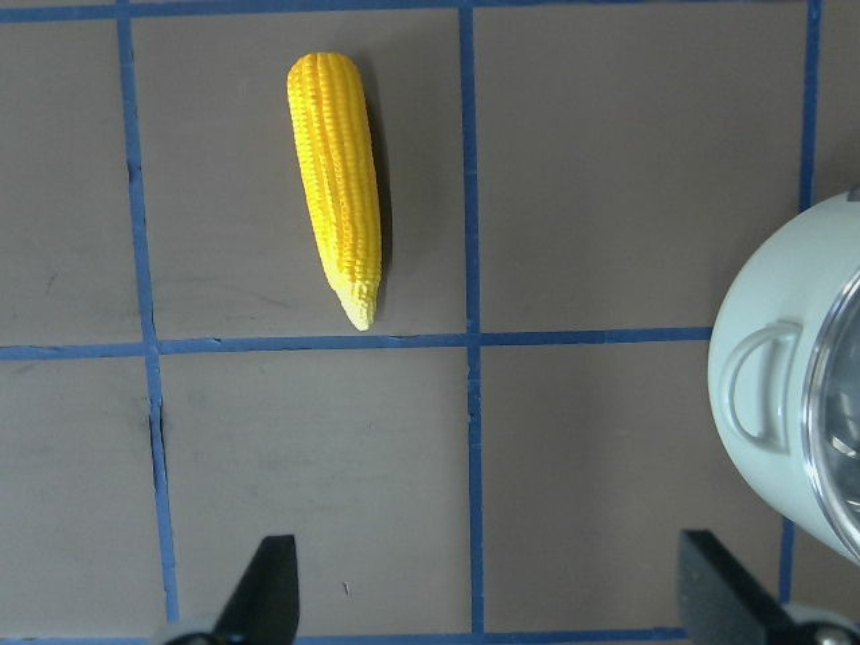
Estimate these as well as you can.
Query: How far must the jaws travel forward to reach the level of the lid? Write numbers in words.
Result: Seven inches
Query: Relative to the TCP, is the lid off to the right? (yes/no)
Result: Yes
